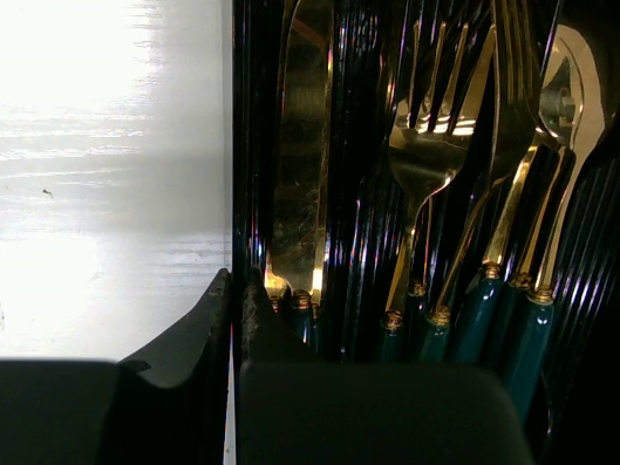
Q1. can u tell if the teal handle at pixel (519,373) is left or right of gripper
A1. Right

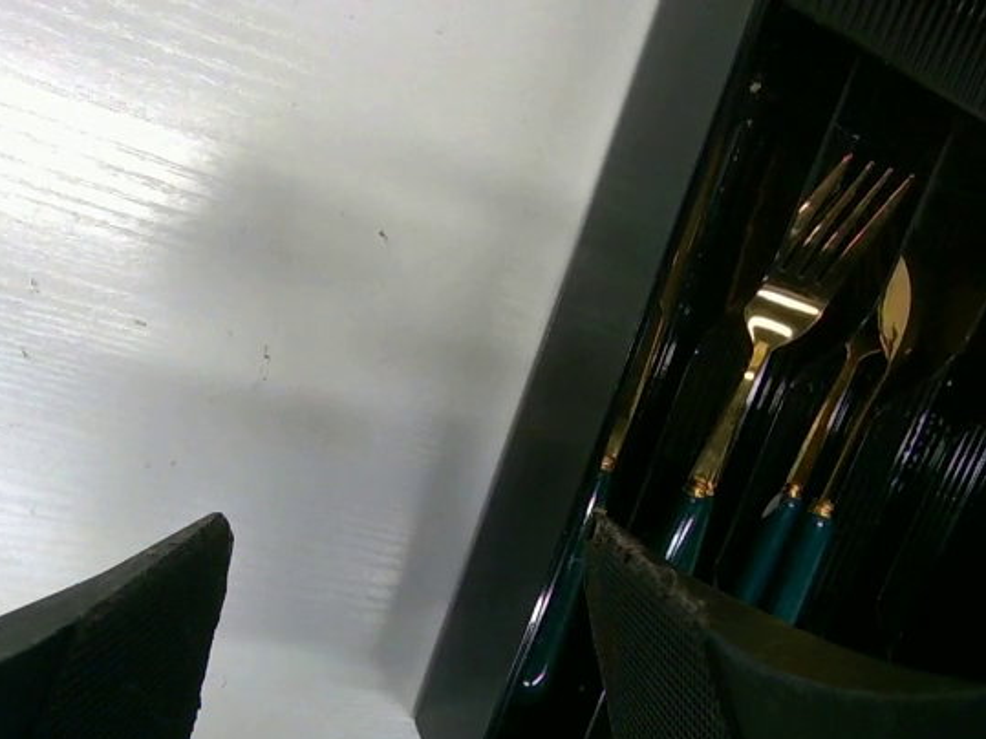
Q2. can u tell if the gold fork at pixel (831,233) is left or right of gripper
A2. Right

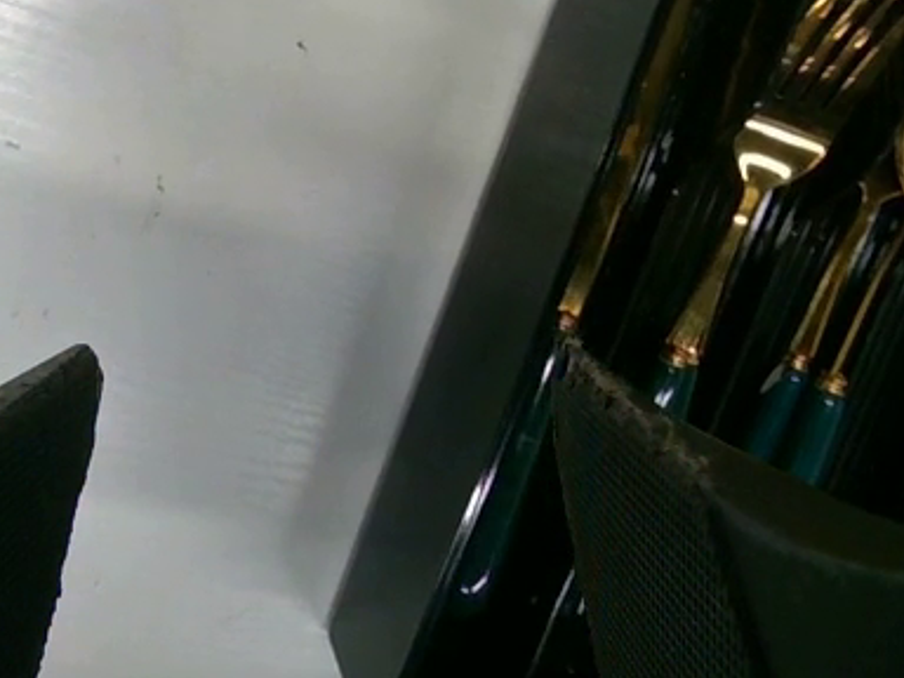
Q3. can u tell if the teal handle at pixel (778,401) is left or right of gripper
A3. Right

